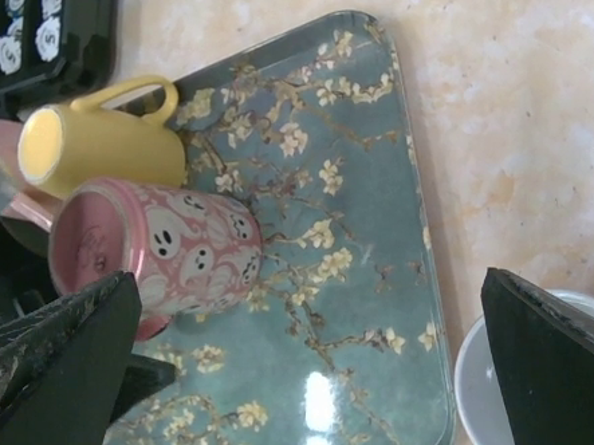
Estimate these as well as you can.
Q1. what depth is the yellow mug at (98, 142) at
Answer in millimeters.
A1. 414 millimeters

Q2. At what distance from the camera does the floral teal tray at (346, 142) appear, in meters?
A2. 0.396 meters

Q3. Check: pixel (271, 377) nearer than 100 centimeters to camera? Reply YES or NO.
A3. YES

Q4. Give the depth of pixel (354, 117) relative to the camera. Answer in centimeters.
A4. 39.5 centimeters

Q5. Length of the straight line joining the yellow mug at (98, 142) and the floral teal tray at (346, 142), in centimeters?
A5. 17.5 centimeters

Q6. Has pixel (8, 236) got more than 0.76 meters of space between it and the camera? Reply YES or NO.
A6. NO

